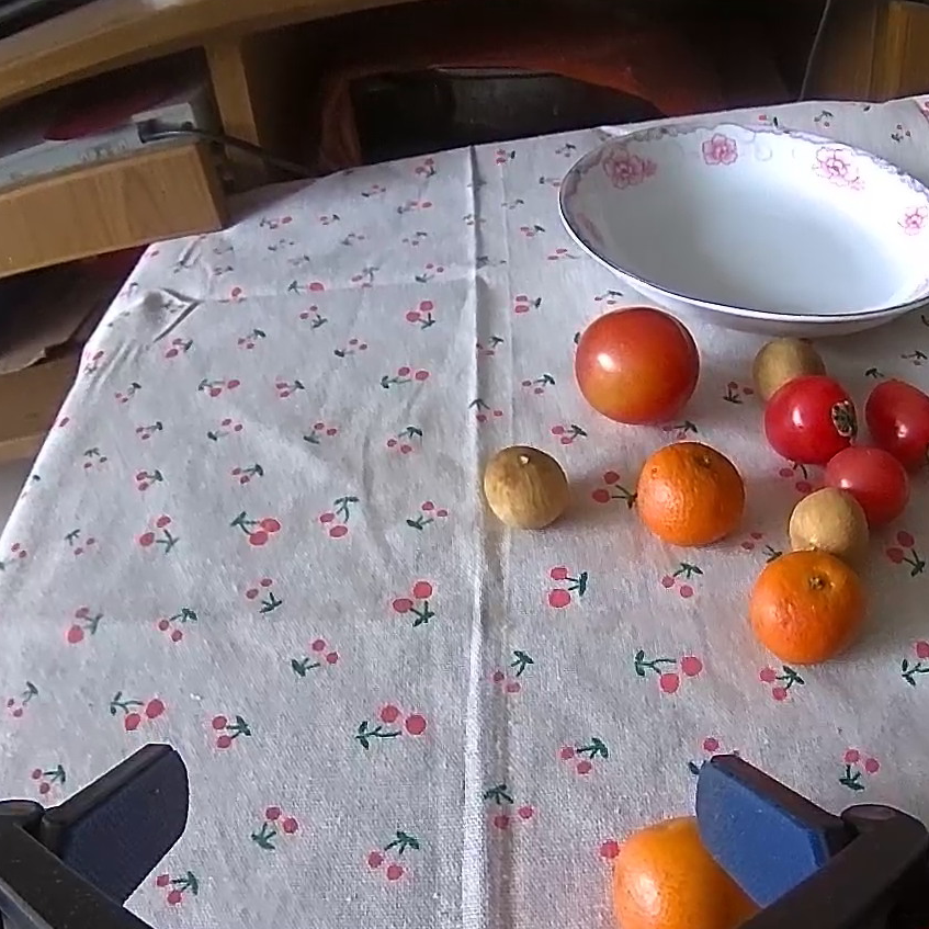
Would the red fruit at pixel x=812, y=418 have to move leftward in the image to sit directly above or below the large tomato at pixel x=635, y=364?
yes
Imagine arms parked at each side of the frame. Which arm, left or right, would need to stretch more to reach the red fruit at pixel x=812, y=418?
left
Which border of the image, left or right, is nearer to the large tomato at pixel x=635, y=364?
right
